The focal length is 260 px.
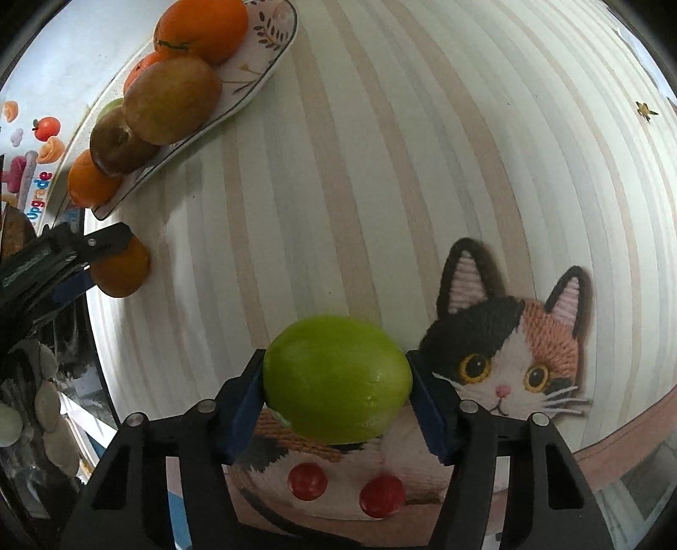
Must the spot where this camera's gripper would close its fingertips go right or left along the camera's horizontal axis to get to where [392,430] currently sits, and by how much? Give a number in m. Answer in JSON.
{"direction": "right", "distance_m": 0.031}

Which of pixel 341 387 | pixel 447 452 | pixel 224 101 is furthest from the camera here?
pixel 224 101

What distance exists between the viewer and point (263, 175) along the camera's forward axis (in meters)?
0.143

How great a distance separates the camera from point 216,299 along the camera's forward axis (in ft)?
0.522

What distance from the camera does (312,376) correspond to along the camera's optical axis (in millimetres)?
90

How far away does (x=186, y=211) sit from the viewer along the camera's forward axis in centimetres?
16.4

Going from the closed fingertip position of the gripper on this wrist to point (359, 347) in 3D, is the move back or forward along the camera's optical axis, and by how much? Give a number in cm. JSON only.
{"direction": "back", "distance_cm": 3.5}

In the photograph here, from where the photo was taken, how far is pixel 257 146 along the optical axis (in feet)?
0.469

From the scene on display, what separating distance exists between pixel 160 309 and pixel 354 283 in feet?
0.537

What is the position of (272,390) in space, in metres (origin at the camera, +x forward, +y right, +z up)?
(0.095, -0.025, -0.041)

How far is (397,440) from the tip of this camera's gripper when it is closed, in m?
0.062

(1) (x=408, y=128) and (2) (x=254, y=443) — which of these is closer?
(1) (x=408, y=128)

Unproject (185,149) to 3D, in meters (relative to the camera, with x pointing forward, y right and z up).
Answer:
(0.161, -0.120, 0.108)

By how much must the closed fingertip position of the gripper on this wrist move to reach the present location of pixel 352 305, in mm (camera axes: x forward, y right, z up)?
(4, 7, 27)

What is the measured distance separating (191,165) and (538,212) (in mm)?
228

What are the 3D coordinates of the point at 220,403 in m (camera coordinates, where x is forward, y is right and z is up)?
(0.077, -0.040, -0.040)

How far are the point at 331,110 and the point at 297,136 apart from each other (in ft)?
0.085

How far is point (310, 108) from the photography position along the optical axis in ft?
0.430

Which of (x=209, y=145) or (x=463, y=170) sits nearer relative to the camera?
(x=463, y=170)

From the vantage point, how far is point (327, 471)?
0.144 m

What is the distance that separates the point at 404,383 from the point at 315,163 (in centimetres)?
11.9

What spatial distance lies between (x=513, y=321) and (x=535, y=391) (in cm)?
4.6

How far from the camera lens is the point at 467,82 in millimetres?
103

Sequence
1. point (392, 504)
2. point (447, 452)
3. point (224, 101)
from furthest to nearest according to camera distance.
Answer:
point (224, 101) → point (392, 504) → point (447, 452)

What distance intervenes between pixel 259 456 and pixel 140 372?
0.155 metres

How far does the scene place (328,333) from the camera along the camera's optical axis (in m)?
0.098
